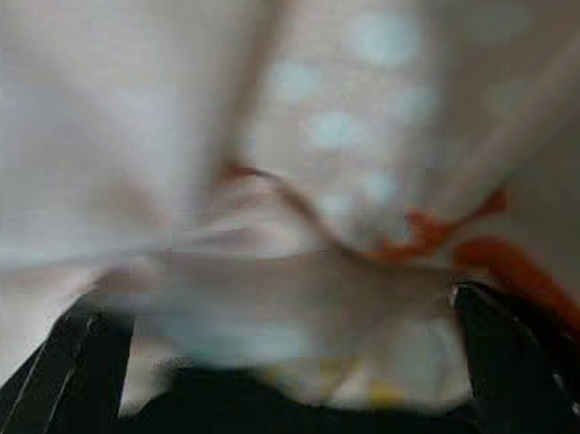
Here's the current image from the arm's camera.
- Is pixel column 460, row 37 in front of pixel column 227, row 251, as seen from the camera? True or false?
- true
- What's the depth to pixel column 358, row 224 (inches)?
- Maybe 3.7 in.
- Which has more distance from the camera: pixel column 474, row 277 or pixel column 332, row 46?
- Pixel column 474, row 277 is the farther one.
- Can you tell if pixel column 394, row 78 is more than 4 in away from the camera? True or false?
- false
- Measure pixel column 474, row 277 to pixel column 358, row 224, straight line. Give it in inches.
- About 0.9 in.
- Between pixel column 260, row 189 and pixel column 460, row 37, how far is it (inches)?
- About 1.5 in apart.
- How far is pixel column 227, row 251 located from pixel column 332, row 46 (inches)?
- Roughly 1.6 in in a straight line.
